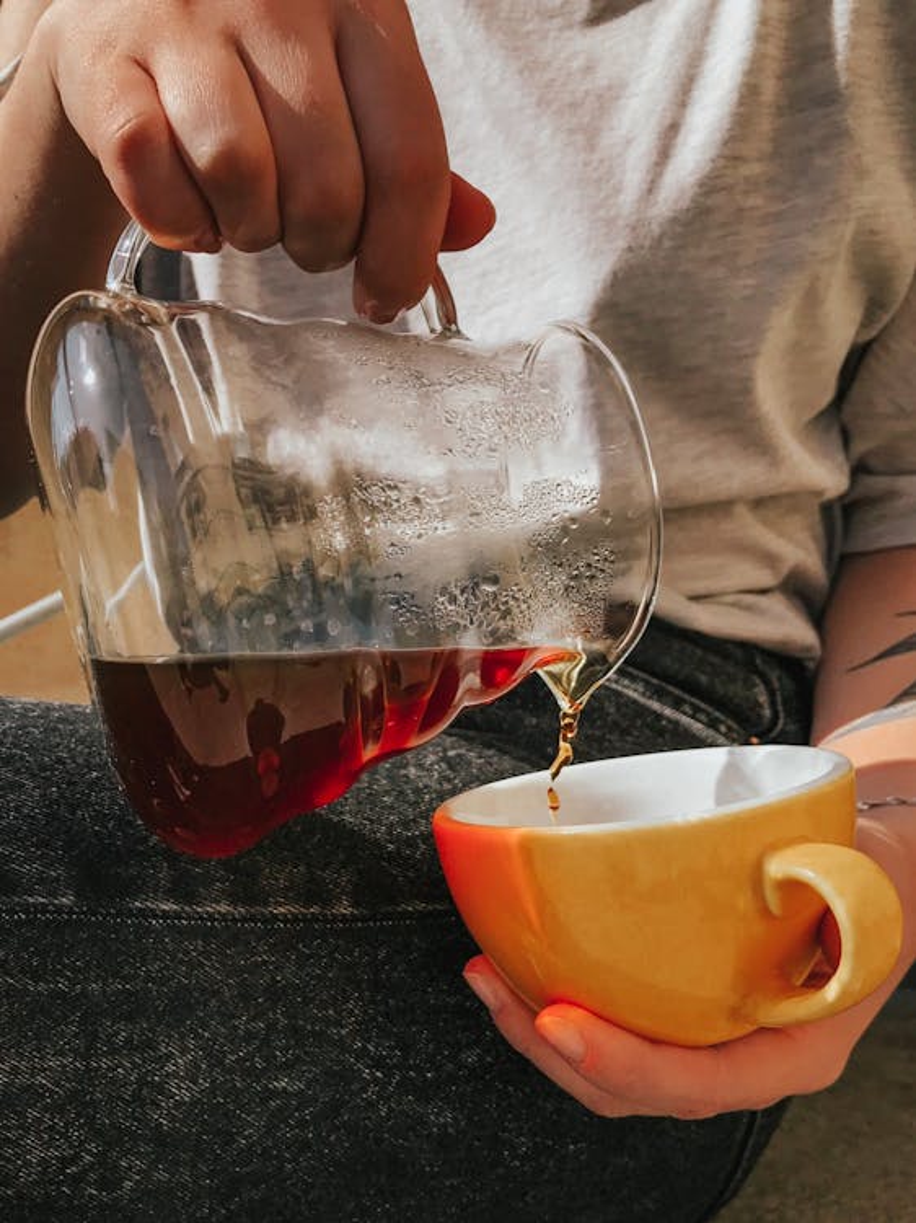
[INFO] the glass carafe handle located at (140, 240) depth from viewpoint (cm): 49.8
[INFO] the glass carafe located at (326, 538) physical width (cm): 11.1
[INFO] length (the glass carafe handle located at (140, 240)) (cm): 8.4
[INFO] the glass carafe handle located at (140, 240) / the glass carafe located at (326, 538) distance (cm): 8.3
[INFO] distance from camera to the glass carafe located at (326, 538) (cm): 49.4
